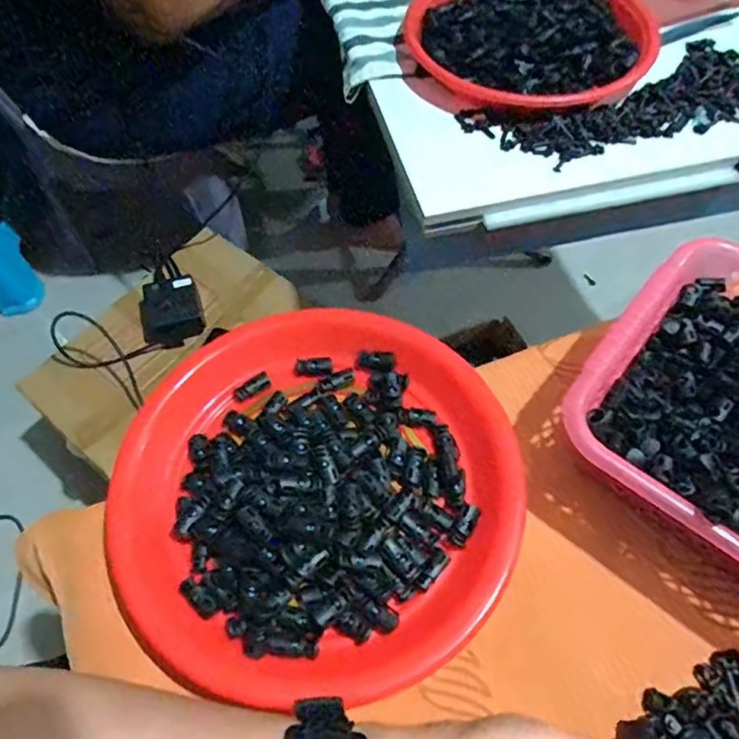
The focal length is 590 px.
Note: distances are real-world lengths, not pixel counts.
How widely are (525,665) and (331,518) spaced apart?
0.229 metres

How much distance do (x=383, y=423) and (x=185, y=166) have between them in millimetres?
713

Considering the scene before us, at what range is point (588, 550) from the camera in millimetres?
400

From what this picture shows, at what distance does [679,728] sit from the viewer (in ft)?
1.097

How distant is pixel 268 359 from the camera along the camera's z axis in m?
0.441

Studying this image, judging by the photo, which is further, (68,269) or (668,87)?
(68,269)

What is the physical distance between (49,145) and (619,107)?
773 mm

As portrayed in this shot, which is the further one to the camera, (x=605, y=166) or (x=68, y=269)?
(x=68, y=269)

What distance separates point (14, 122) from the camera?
2.615 ft

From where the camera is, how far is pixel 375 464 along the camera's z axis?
388 mm

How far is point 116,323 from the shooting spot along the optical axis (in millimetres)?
842

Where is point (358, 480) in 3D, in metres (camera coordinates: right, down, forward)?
(-0.007, 0.070, 0.372)

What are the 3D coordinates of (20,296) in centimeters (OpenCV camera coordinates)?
(-66.4, -13.9, 109.4)

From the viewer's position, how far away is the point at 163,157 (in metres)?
0.903

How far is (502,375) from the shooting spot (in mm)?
464

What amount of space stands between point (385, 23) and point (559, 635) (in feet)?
2.134

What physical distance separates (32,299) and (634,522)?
1116mm

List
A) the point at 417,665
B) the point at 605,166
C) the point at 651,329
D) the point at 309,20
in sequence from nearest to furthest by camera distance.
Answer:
the point at 417,665 → the point at 651,329 → the point at 605,166 → the point at 309,20

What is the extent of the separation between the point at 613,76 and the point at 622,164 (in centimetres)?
10.1

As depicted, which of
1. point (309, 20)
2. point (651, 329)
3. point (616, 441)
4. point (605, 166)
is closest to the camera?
point (616, 441)

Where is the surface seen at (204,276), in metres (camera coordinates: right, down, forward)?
(-0.243, -0.137, 0.858)

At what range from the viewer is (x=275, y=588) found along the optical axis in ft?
1.134
